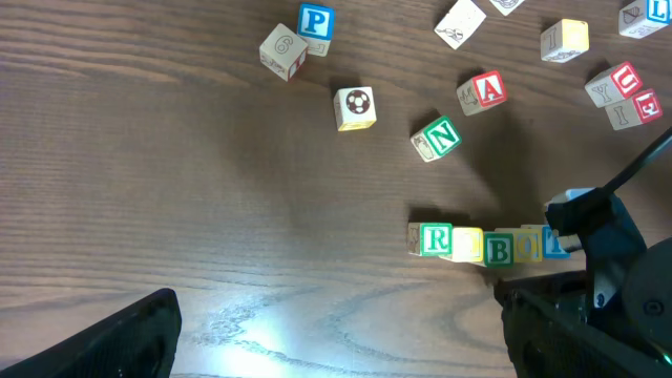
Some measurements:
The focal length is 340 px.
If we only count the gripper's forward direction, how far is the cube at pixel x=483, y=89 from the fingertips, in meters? 0.254
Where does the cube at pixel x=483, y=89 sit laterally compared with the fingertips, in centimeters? right: 13.5
